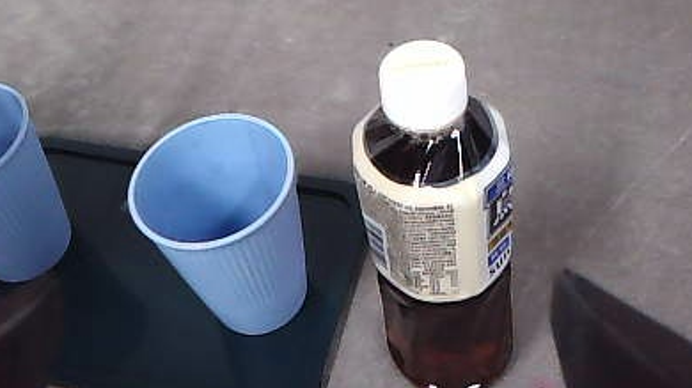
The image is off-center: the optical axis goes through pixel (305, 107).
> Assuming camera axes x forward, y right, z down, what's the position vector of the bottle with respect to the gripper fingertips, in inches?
6.5, 1.8, -0.1
